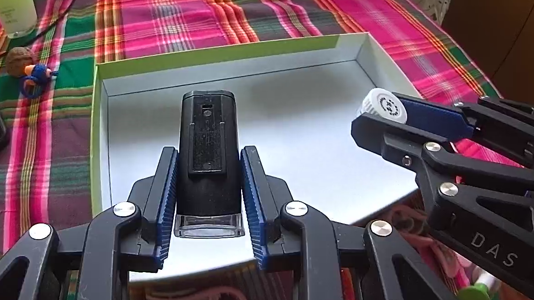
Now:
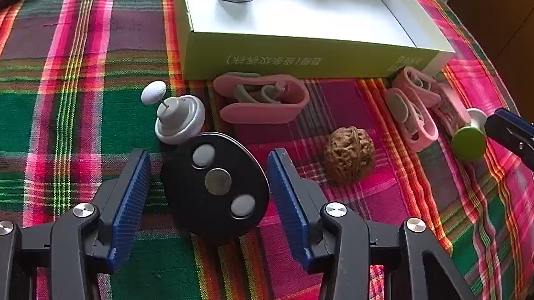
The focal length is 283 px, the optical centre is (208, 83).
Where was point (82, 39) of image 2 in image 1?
hidden
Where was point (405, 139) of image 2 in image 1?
hidden
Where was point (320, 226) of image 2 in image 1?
on the gripper
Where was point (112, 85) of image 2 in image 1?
hidden
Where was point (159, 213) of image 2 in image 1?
out of view
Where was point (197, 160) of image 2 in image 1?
out of view
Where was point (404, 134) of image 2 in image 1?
hidden
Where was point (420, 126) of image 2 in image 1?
hidden
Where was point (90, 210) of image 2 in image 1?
on the gripper
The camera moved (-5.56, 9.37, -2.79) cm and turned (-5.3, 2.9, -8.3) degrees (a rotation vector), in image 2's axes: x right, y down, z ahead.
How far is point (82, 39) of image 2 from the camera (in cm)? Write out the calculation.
Match in image 1: hidden, so can't triangulate
Estimated depth ≈ 16.3 cm
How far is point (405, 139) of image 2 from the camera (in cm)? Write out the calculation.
Match in image 1: hidden, so can't triangulate
Estimated depth ≈ 15.7 cm
